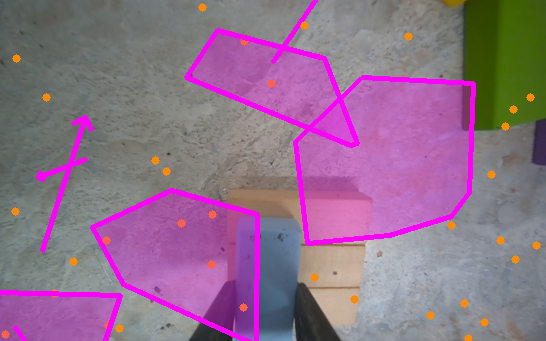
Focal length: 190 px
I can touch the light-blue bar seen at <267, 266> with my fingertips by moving 0.3 centimeters to the right, 1.7 centimeters up and 0.0 centimeters forward.
